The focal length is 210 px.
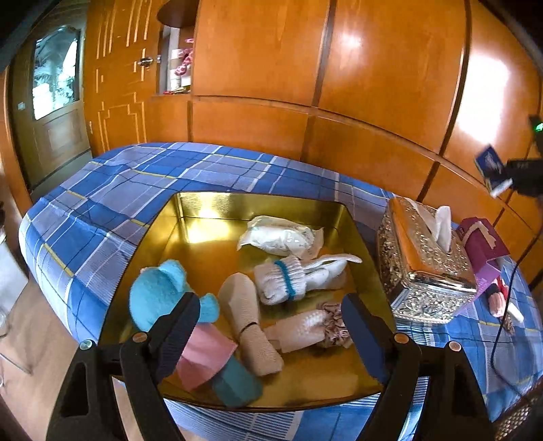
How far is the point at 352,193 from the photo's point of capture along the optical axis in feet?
1.508

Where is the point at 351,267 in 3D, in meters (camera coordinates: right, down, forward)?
(0.117, 0.044, 0.280)

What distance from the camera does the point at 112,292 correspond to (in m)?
0.208

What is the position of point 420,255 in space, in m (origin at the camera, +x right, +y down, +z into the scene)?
(0.163, 0.020, 0.181)

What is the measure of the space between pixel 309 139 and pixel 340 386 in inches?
21.93

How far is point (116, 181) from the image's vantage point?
405 mm

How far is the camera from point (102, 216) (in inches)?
12.13

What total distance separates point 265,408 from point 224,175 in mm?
436

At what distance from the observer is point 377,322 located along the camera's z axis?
0.078 m

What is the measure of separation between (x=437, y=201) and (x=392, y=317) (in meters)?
0.557

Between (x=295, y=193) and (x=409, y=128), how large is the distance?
14.80 inches

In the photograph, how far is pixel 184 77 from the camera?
0.616 m

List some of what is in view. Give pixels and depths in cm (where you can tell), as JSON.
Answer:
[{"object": "beige rolled bandage", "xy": [247, 322], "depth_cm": 17.3}, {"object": "blue band", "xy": [288, 281]}, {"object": "black cable", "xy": [495, 341]}, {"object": "maroon packet", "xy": [481, 240]}, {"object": "turquoise plush toy", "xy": [160, 289], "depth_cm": 15.2}, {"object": "ornate silver tissue box", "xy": [424, 267], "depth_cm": 17.0}]

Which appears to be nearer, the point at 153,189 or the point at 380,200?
the point at 153,189

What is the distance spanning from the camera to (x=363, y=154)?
50.4 cm

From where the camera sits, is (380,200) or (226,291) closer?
(226,291)

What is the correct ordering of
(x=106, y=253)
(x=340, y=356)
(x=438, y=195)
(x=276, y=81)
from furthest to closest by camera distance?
1. (x=438, y=195)
2. (x=276, y=81)
3. (x=106, y=253)
4. (x=340, y=356)

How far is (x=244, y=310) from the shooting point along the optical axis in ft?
0.597
